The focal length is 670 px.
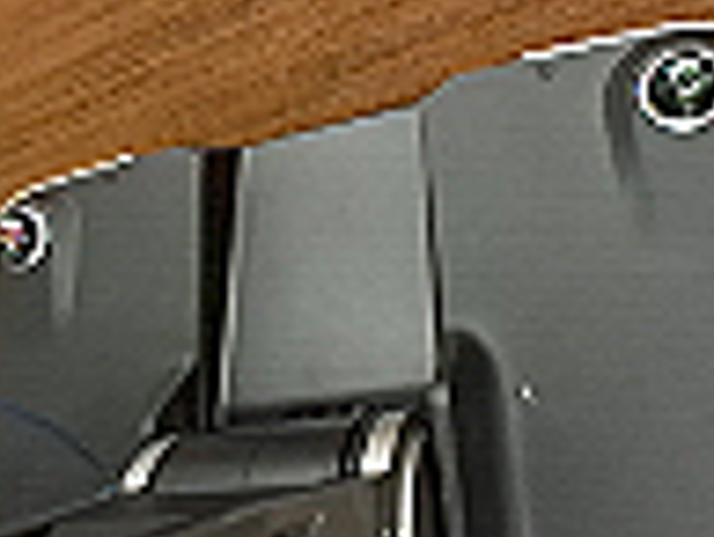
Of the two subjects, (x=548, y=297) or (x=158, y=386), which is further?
(x=158, y=386)

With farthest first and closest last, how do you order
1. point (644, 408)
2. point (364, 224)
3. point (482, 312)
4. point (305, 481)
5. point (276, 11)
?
point (276, 11) > point (364, 224) > point (482, 312) > point (644, 408) > point (305, 481)

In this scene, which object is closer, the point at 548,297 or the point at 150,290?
the point at 548,297

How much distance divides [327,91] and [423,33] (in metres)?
0.13

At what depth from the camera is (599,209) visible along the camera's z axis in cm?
41.1

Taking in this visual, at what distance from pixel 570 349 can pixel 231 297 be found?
0.898 feet

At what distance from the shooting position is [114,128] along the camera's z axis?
91.7 centimetres

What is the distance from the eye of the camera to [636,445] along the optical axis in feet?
1.23

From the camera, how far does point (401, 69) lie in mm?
756

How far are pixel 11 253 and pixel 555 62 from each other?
482 mm

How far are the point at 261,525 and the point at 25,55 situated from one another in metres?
0.97

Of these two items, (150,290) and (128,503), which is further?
(150,290)

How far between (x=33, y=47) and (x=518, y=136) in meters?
0.83

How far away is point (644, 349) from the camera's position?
0.38 meters

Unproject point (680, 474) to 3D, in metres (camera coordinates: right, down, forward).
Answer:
(0.186, 0.119, 0.365)

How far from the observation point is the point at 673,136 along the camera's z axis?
1.318 ft

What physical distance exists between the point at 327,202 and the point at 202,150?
0.383 feet

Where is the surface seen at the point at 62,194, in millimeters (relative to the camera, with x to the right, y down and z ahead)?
(-255, -65, 611)

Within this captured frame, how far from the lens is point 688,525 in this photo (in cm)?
36.1

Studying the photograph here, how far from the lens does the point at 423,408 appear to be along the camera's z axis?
1.436 feet

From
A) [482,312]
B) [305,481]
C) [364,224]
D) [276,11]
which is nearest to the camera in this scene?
[305,481]

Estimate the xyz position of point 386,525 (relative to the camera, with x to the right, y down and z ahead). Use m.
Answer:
(0.015, 0.125, 0.324)

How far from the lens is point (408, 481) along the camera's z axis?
33.4cm
